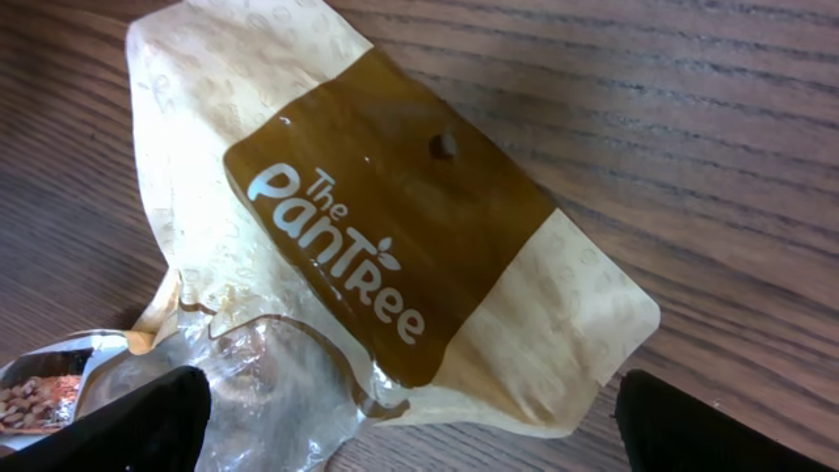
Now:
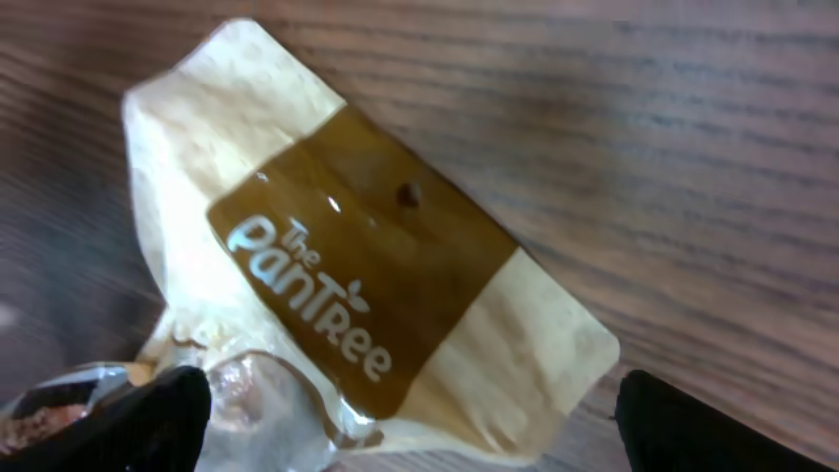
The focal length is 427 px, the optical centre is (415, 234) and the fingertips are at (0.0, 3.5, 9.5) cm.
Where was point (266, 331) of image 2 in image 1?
[284, 292]
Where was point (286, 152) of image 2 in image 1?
[311, 95]
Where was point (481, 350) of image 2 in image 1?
[517, 314]
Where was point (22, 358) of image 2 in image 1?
[8, 326]
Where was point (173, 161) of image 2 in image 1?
[185, 99]
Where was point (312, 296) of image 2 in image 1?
[341, 252]
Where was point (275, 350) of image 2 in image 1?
[295, 313]
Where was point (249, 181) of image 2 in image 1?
[271, 124]
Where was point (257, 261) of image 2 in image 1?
[280, 212]
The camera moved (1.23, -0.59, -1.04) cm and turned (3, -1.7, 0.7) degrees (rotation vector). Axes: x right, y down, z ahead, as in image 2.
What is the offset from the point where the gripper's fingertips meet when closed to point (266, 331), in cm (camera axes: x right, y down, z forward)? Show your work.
Same point in image 1: (284, 292)
Lens distortion: small
Without the rotation = (284, 292) rotated by (-3, 1.7, -0.7) degrees = (298, 316)
Disparity in x = 298 - 266 = 32 px
Pixels from centre = 298 - 415 = -117 px
Depth = (focal length · move right - pixels from centre · move ahead) / disparity = (427 · 1.23 - (-117) · (-1.04)) / 32 = (525.21 - 121.68) / 32 = 403.53 / 32 = 12.6 cm
Right of the camera = (x - centre x) · depth / focal length = (266 - 415) · 12.6 / 427 = -4.4 cm
Down from the camera = (y - centre y) · depth / focal length = (331 - 234) · 12.6 / 427 = 2.9 cm
Offset = (right, down, depth) - fingertips = (-4.4, 2.9, 12.6) - (0.0, 3.5, 9.5) = (-4.4, -0.6, 3.1) cm
Is that point where the fingertips would close? no
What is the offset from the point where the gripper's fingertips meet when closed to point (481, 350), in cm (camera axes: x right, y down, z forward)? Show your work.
Same point in image 1: (517, 314)
Lens distortion: small
Without the rotation = (517, 314) rotated by (-3, 1.7, -0.7) degrees = (533, 337)
Disparity in x = 533 - 481 = 52 px
Pixels from centre = 533 - 415 = 118 px
Depth = (focal length · move right - pixels from centre · move ahead) / disparity = (427 · 1.23 - 118 · (-1.04)) / 52 = (525.21 - (-122.72)) / 52 = 647.93 / 52 = 12.5 cm
Right of the camera = (x - centre x) · depth / focal length = (481 - 415) · 12.5 / 427 = 1.9 cm
Down from the camera = (y - centre y) · depth / focal length = (350 - 234) · 12.5 / 427 = 3.4 cm
Offset = (right, down, depth) - fingertips = (1.9, 3.4, 12.5) - (0.0, 3.5, 9.5) = (1.9, -0.1, 3.0) cm
Is that point where the fingertips would close? no
